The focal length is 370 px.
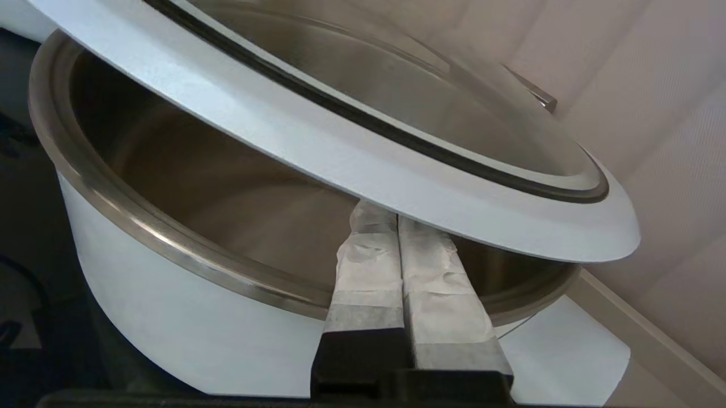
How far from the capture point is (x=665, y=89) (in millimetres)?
290

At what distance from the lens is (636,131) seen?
1.010 feet

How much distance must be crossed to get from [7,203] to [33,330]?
0.311 ft

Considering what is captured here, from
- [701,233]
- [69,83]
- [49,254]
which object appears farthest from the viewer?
[701,233]

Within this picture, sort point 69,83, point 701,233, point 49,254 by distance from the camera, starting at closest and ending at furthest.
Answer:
point 69,83
point 49,254
point 701,233

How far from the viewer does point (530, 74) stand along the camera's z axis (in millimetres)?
361

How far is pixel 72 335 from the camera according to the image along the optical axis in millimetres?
185

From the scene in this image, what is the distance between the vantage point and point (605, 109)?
32.1cm

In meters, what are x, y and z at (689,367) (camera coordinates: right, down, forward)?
(0.276, 0.138, 0.307)

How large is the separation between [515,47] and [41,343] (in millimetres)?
429

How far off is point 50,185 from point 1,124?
8.1cm

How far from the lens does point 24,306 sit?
0.19 meters

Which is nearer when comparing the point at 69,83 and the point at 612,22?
the point at 69,83

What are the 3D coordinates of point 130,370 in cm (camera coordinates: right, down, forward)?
(-11.6, 8.2, 17.8)

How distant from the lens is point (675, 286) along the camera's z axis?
0.31 metres

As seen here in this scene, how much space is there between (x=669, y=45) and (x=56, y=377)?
451 mm

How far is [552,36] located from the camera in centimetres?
34.1

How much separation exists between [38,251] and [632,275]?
0.46 m

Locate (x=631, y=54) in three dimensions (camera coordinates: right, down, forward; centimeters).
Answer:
(22.3, -12.6, 30.2)

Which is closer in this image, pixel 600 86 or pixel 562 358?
pixel 562 358

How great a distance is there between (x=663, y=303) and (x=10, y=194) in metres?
0.51

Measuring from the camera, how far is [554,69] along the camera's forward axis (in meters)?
0.34

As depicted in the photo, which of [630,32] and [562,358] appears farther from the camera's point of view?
[630,32]
